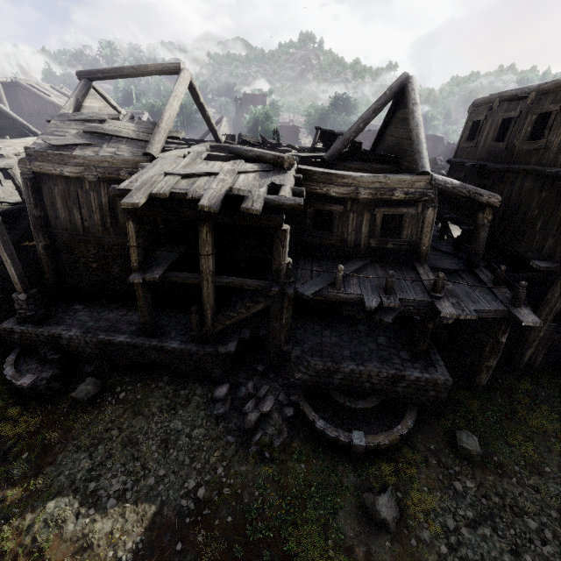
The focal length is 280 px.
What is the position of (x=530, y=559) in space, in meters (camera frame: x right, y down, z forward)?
(5.89, 6.57, 6.61)

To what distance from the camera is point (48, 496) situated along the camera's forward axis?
7.41 m

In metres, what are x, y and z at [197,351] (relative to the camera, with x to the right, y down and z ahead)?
(-2.81, 2.40, 9.53)

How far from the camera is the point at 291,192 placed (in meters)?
8.04

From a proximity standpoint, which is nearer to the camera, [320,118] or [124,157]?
[124,157]

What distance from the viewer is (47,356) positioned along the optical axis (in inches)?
395

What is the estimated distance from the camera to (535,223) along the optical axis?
33.9 feet

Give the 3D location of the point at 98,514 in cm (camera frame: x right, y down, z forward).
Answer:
(-466, 598, 718)

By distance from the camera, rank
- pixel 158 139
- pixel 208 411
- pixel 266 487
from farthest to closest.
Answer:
pixel 158 139, pixel 208 411, pixel 266 487

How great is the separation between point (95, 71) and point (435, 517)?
20.1 meters

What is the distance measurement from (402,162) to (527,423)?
1001 cm

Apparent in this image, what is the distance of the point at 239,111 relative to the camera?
159 feet

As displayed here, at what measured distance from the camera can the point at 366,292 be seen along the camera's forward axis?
8664 millimetres

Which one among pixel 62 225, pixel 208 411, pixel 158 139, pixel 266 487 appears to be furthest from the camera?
pixel 62 225

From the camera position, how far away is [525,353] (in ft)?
33.6

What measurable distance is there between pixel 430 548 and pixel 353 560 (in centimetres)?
191

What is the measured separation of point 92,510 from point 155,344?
4480 millimetres

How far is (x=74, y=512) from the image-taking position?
23.6 feet

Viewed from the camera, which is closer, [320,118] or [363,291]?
[363,291]

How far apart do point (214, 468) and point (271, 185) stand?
8.34 metres

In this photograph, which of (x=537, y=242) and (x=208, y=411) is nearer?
(x=208, y=411)

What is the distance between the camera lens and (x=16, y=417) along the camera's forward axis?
354 inches

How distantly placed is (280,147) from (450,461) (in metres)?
15.5
